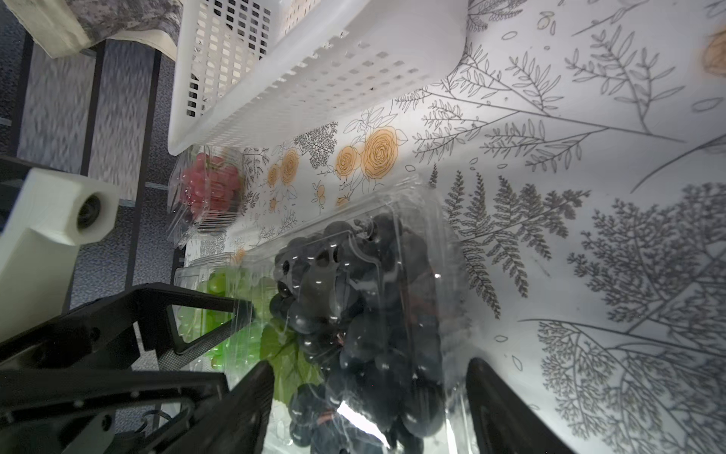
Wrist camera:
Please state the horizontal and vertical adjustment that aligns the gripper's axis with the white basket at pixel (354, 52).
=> Left by 7 mm / up by 105 mm.
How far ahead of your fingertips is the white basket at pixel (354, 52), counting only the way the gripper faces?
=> 88 mm.
